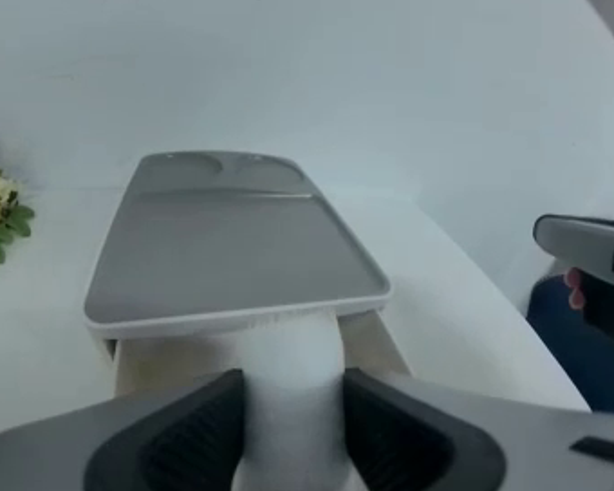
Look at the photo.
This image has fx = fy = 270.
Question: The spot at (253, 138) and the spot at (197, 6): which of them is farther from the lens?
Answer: the spot at (253, 138)

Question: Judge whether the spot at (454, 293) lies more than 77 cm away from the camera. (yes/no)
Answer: no

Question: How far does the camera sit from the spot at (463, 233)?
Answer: 64.5 cm

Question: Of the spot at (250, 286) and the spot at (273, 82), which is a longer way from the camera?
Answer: the spot at (273, 82)

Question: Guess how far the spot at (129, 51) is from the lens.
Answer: 26.0 cm

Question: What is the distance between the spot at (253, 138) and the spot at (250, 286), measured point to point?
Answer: 28.8 cm

